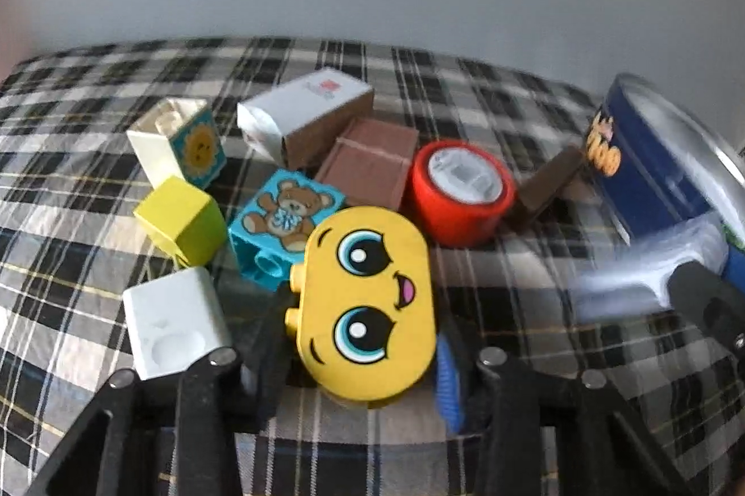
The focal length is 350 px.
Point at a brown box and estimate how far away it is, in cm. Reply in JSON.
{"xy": [371, 162], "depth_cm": 17.6}
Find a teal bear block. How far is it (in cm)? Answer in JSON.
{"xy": [283, 225], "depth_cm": 12.6}
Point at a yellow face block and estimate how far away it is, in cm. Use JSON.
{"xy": [368, 304], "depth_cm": 9.8}
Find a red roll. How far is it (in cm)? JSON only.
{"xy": [462, 199], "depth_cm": 15.8}
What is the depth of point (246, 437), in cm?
9.8
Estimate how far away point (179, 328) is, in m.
0.100
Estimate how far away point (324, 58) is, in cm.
29.5
